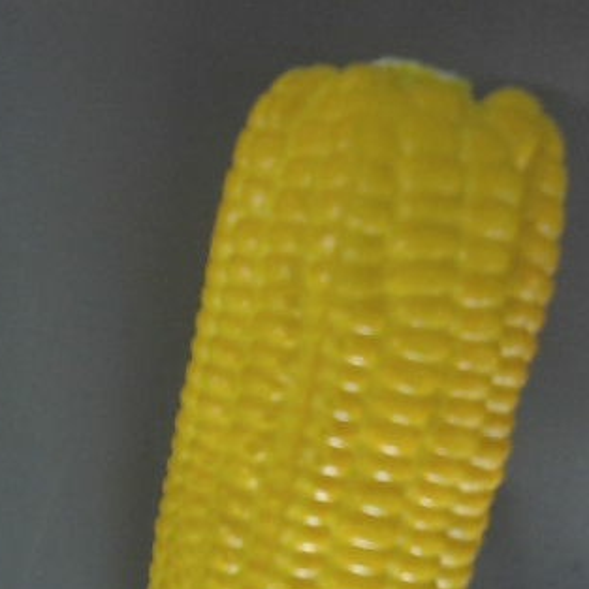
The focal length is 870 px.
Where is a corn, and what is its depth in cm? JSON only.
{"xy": [381, 281], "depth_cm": 11.4}
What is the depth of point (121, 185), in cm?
16.1
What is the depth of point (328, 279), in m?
0.115
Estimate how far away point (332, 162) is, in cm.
11.5
